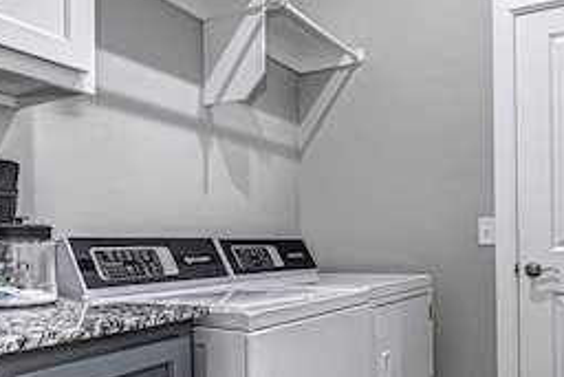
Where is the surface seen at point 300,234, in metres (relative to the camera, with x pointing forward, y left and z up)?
(2.98, -0.10, -0.25)

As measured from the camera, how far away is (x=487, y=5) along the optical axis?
260 cm

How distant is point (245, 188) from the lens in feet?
8.37

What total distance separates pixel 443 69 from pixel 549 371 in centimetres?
140

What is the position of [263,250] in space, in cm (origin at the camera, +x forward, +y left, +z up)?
(236, 7, -26)

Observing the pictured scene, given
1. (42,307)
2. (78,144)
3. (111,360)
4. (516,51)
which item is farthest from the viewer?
(516,51)

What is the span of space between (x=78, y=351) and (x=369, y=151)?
2.04 m

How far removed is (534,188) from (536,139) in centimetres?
20

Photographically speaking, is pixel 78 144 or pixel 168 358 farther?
pixel 78 144

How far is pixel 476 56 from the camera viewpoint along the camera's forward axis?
2.60 metres

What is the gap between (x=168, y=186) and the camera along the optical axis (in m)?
2.12

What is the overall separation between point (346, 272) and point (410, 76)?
3.23 ft

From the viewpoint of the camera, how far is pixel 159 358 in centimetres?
115

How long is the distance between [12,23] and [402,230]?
1.91m

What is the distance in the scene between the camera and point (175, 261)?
1.87 meters

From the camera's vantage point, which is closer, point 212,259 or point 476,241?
point 212,259

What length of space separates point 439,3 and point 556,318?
4.92 ft

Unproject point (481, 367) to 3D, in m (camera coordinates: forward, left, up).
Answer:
(2.46, -0.89, -0.80)

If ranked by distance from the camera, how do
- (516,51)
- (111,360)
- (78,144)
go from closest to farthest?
(111,360) → (78,144) → (516,51)

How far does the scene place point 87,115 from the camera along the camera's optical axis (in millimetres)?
1829

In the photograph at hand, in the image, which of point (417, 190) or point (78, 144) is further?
point (417, 190)

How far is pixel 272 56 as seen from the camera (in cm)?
276

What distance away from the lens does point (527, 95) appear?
2469 millimetres
